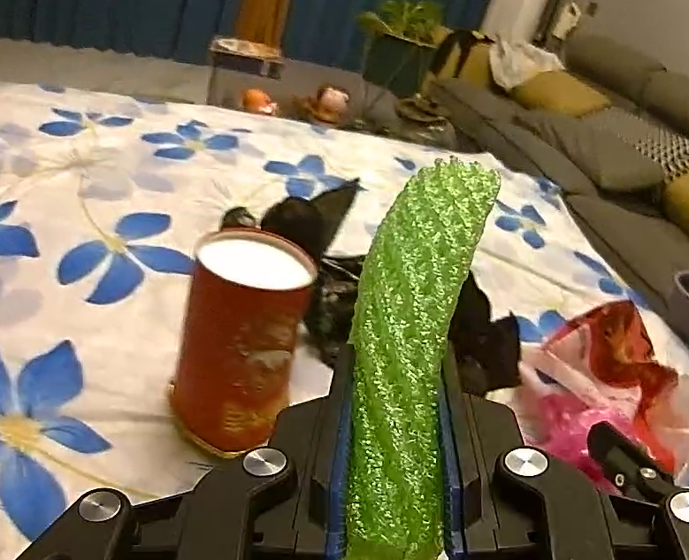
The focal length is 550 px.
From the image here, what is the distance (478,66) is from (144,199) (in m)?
2.649

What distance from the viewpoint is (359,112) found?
1320 mm

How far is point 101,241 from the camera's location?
34.0 centimetres

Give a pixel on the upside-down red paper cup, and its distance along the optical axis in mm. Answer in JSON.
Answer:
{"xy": [240, 348], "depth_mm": 214}

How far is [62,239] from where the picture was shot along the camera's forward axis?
0.329m

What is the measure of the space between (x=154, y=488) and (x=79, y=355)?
89mm

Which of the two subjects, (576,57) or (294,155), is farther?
(576,57)

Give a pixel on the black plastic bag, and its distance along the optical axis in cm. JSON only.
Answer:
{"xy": [315, 233], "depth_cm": 27.3}

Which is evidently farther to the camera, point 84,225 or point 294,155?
point 294,155

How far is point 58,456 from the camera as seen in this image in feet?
0.681

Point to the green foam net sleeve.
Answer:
[408, 365]

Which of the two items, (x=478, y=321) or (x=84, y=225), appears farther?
(x=84, y=225)

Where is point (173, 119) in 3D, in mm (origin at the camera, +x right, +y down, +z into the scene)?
(-187, -168, 542)

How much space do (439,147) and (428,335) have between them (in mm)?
989

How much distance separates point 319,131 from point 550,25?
126.30 inches

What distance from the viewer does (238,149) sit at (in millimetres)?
522

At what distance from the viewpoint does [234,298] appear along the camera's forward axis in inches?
8.18

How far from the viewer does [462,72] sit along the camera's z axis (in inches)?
105.10

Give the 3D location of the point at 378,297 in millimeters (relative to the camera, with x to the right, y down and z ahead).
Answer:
(8, 4, 119)

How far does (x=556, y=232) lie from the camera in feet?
1.916
